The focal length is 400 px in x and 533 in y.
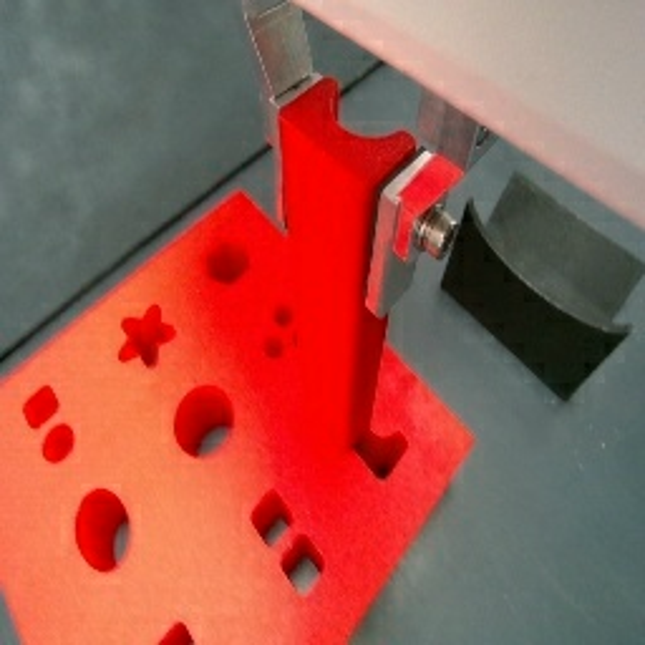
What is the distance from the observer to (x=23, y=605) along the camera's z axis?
0.657 ft

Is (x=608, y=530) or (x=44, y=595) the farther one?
(x=608, y=530)

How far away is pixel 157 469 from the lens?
0.752 ft

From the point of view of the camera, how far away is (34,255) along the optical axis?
1.048ft

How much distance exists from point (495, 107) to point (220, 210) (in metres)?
0.271

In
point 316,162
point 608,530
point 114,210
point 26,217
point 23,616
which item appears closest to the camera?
point 316,162

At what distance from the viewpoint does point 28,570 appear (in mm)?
207

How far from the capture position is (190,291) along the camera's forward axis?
0.926 ft

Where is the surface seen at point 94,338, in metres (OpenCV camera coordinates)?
(-0.150, 0.007, 0.266)

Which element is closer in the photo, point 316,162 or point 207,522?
point 316,162

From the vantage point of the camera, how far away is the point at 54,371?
10.07 inches

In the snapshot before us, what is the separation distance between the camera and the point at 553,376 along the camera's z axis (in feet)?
0.978

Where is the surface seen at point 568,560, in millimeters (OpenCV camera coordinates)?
(165, 115, 255)

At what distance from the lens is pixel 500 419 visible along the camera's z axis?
0.971 ft

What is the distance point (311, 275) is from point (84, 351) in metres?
0.188

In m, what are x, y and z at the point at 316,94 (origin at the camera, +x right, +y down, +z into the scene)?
(0.000, -0.057, 0.129)

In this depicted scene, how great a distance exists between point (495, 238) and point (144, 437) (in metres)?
0.317

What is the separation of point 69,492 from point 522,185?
390mm

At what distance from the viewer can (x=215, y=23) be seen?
0.375m

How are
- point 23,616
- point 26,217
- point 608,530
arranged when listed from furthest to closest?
1. point 26,217
2. point 608,530
3. point 23,616

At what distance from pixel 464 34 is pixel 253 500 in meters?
0.200

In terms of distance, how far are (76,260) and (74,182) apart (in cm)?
4.9

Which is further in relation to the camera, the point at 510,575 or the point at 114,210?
the point at 114,210
